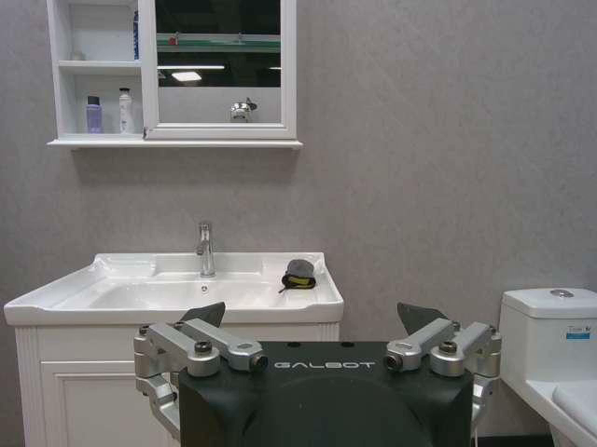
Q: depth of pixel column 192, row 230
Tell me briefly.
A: Depth: 1.3 meters.
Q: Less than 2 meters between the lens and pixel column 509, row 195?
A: yes
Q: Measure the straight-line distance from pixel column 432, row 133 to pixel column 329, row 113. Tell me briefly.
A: Best guess: 0.4 meters.
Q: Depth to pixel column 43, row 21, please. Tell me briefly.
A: About 1.2 meters.
